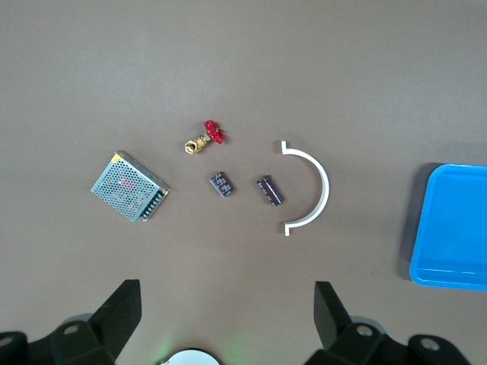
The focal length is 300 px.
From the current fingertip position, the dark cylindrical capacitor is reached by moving 57 mm to the right, 14 mm up and 434 mm forward.
